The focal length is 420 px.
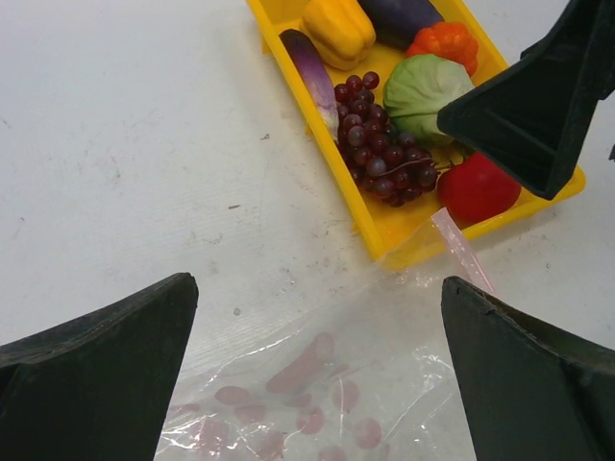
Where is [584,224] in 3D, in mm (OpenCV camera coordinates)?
(324, -7, 465)

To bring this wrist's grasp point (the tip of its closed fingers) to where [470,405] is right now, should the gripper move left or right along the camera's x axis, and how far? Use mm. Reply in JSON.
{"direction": "right", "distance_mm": 42}

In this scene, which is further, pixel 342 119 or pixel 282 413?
pixel 342 119

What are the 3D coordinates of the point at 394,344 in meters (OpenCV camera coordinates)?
(0.085, 0.111, 0.399)

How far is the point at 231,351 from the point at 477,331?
1.023 feet

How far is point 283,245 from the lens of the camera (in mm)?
428

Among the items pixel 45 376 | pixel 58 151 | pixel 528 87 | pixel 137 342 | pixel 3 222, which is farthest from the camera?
pixel 58 151

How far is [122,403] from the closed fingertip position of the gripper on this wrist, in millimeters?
72

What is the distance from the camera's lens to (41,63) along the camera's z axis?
1.592 feet

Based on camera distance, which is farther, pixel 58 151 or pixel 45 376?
pixel 58 151

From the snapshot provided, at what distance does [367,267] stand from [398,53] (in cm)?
29.2

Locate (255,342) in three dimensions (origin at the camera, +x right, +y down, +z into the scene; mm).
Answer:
(-48, 105, 390)

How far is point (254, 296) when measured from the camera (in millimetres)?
407

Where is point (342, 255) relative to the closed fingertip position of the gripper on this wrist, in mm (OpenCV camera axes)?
(33, 8, 279)

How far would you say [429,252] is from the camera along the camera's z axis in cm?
36.7

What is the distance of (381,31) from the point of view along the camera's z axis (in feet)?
1.656

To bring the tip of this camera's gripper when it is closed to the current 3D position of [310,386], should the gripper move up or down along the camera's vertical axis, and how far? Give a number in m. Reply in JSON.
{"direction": "down", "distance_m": 0.125}

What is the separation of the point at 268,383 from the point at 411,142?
0.882 feet

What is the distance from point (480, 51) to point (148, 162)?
15.66 inches

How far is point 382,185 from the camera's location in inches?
15.71

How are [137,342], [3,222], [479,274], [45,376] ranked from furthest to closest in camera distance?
[3,222] > [479,274] > [137,342] > [45,376]

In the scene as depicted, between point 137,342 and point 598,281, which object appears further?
point 598,281

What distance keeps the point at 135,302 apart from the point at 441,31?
458 millimetres

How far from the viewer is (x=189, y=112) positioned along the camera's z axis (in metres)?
0.478

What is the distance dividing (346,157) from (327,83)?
84mm

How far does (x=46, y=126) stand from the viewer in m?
0.456

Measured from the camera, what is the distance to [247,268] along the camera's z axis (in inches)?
16.41
